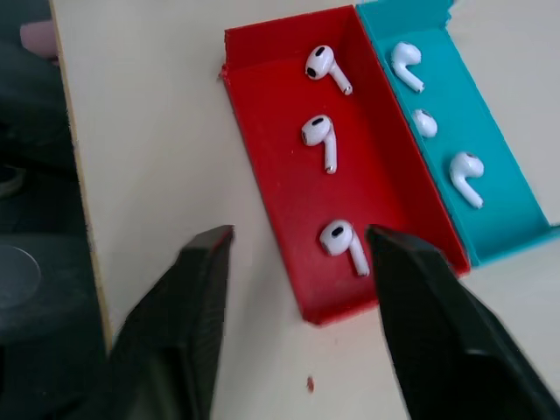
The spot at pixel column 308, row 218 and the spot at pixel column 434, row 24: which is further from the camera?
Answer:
The spot at pixel column 434, row 24
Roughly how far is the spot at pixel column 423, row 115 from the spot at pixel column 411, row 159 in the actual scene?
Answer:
~4.6 cm
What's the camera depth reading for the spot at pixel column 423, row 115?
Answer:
~22.7 cm
